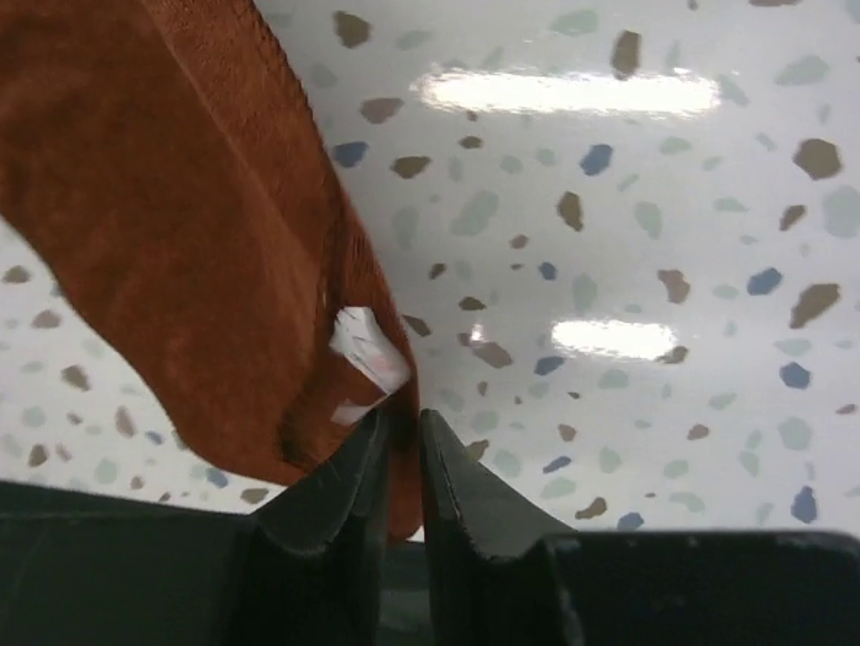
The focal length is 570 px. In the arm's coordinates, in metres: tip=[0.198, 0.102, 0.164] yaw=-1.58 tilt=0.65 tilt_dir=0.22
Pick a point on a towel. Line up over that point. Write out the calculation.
Towel: at (138, 132)
Where the gripper would land: (402, 423)
Gap right in the image: about -0.158 m
Gap up in the image: about 0.093 m
Image right, in the arm's axes = (cos(yaw), sin(yaw)) = (cos(-1.58), sin(-1.58)) = (-0.009, -1.000)
Image up, in the arm's axes = (-sin(yaw), cos(yaw)) = (1.000, -0.009)
Move = gap right * image right + gap up * image up = -0.158 * (-0.009, -1.000) + 0.093 * (1.000, -0.009) = (0.094, 0.157) m
New position = tip + move = (0.198, 0.102) + (0.094, 0.157) = (0.292, 0.259) m
Distance to move = sqrt(0.094^2 + 0.157^2) = 0.183 m
Lined up to begin with (within 0.02 m)? 0.183 >= 0.02, so no
